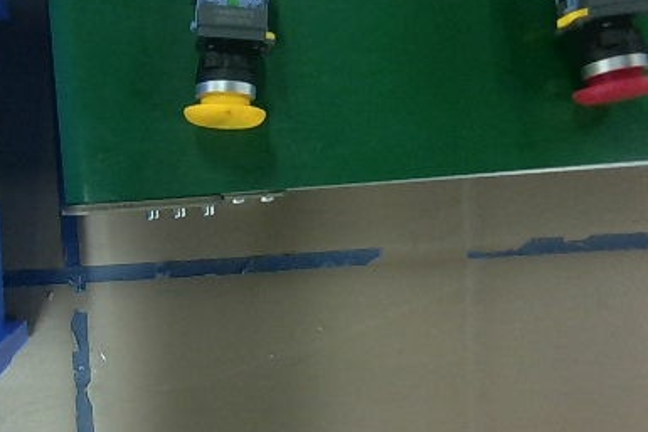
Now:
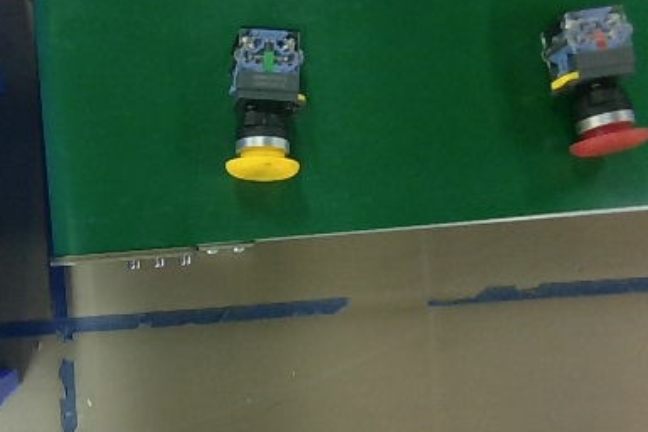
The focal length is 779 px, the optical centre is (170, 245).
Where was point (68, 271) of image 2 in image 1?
[80, 219]
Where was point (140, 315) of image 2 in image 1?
[157, 264]
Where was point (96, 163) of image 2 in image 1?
[112, 103]
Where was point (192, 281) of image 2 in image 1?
[214, 230]
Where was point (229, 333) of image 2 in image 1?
[253, 285]
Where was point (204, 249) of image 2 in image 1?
[229, 199]
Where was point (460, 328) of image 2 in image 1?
[500, 282]
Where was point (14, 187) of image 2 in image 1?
[21, 125]
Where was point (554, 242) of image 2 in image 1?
[608, 191]
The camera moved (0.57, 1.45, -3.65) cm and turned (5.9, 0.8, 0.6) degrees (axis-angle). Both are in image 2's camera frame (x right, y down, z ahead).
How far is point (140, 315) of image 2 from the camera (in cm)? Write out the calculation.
Same point in image 1: (157, 264)
Lens distortion: small
With the camera's turn undone = (157, 264) rotated by (-5.9, -0.8, -0.6) degrees = (147, 345)
Parallax in y = 345 − 315 = 30 px
Pixels from centre = 345 − 245 = 100 px
Depth = (focal length × move down − pixels from centre × move ahead) / parallax = (779 × 1.45 − 100 × (-3.65)) / 30 = (1129.55 − (-365)) / 30 = 1494.55 / 30 = 49.8 cm
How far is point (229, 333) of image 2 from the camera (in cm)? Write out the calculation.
Same point in image 1: (253, 285)
Lens distortion: small
With the camera's turn undone = (253, 285) rotated by (-5.9, -0.8, -0.6) degrees = (244, 365)
Parallax in y = 365 − 333 = 32 px
Pixels from centre = 365 − 245 = 120 px
Depth = (focal length × move down − pixels from centre × move ahead) / parallax = (779 × 1.45 − 120 × (-3.65)) / 32 = (1129.55 − (-438)) / 32 = 1567.55 / 32 = 49.0 cm
